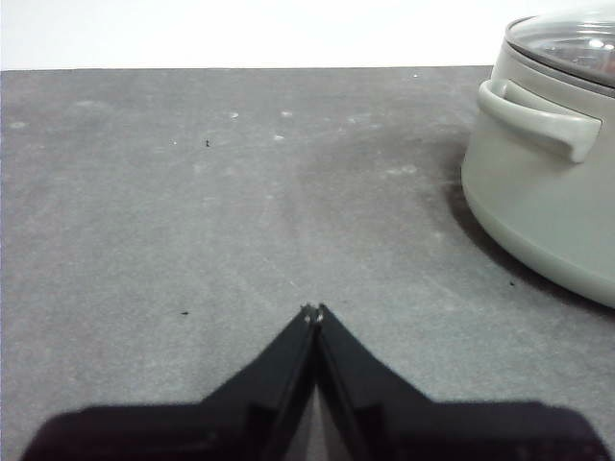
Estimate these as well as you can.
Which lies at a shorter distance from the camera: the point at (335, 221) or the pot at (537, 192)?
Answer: the pot at (537, 192)
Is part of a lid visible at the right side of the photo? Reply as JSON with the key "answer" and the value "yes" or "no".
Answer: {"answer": "yes"}
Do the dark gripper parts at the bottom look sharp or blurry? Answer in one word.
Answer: Blurry
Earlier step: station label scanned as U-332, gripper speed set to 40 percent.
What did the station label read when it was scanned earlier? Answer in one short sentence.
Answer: The station label read U-332.
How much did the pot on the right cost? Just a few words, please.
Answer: Can't tell from a photo.
